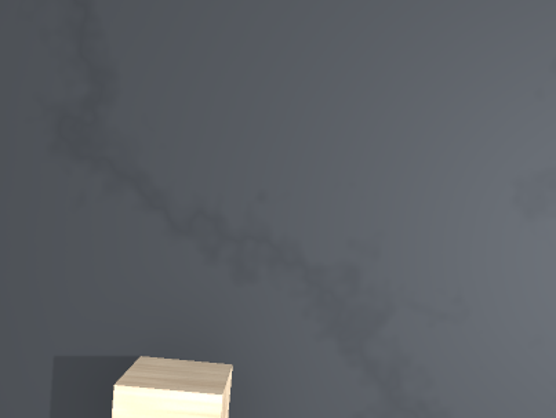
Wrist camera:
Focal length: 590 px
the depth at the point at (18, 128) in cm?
about 25.4 cm
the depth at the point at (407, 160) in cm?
about 25.1 cm
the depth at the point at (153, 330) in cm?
about 25.5 cm
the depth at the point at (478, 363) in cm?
about 25.2 cm
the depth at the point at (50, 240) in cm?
about 25.5 cm
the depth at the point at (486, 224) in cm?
about 25.1 cm
